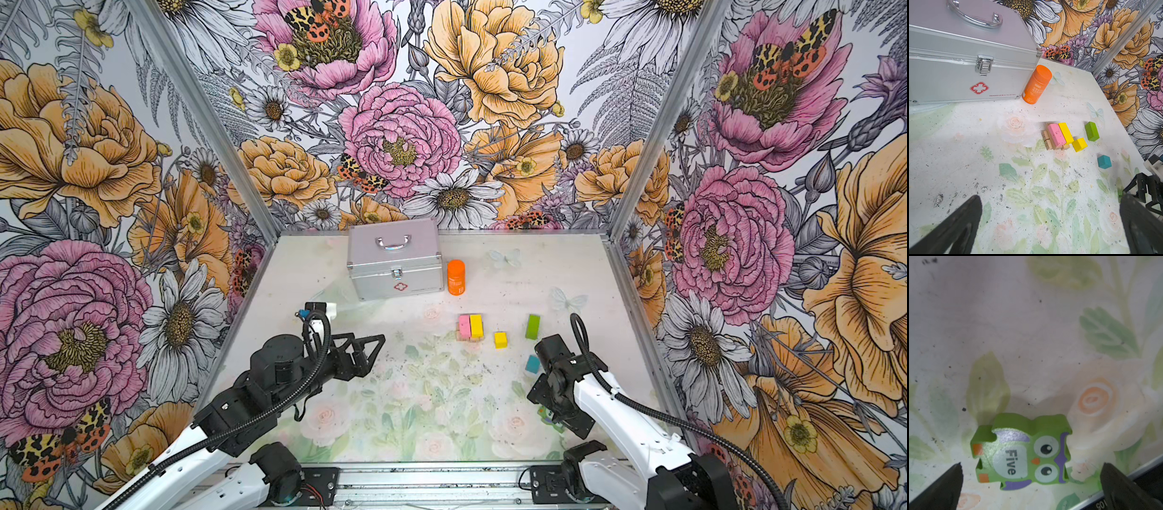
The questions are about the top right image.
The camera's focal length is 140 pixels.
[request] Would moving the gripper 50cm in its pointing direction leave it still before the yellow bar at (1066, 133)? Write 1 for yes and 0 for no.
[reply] 0
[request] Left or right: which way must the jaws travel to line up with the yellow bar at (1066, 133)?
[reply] Right.
